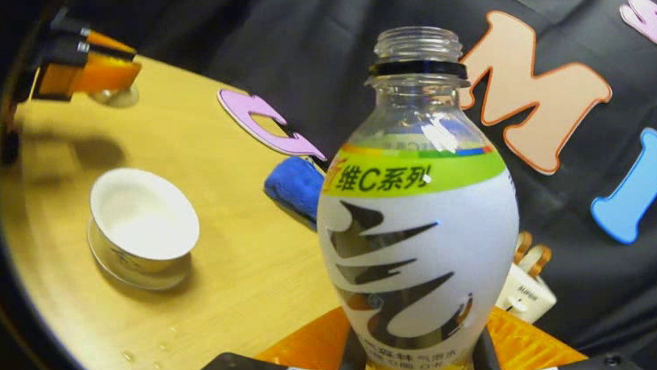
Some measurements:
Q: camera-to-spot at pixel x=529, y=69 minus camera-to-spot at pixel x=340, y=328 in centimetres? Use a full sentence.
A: The extra depth of the spot at pixel x=529, y=69 over the spot at pixel x=340, y=328 is 40.2 cm.
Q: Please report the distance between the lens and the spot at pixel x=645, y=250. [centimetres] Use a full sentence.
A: The camera is separated from the spot at pixel x=645, y=250 by 33.0 cm.
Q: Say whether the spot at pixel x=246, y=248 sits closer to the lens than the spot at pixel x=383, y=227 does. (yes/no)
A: no
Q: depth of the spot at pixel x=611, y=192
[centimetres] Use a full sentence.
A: The spot at pixel x=611, y=192 is at a depth of 40.4 cm.
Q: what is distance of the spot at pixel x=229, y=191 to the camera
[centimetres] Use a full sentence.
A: The spot at pixel x=229, y=191 has a depth from the camera of 42.8 cm.
